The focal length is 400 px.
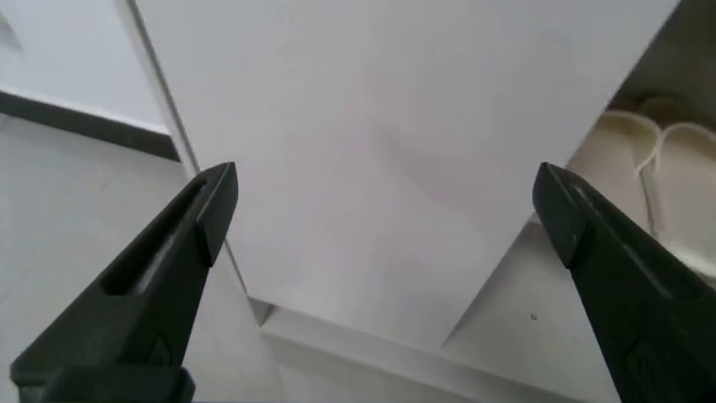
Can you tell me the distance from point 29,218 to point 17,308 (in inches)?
8.31

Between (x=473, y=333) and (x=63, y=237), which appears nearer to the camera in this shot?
(x=473, y=333)

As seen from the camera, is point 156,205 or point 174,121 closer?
point 174,121

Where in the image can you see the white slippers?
(677, 177)

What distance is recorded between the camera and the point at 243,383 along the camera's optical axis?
650 millimetres

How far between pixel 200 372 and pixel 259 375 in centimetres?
9.4

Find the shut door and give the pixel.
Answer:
[388,135]

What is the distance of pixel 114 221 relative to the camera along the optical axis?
835 millimetres

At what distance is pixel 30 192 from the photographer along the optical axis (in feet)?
2.907

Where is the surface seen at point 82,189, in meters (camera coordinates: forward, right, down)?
(0.877, -0.601, -0.026)

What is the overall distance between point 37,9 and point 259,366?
0.636 metres

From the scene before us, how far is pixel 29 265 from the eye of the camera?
0.783 metres

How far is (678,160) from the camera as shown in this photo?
409mm

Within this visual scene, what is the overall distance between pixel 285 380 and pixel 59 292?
0.462 metres

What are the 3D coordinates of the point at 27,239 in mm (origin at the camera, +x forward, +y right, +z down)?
(817, -670, 76)

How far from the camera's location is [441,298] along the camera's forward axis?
356mm

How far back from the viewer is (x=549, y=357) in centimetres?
53.5

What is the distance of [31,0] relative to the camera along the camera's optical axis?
57.9 centimetres
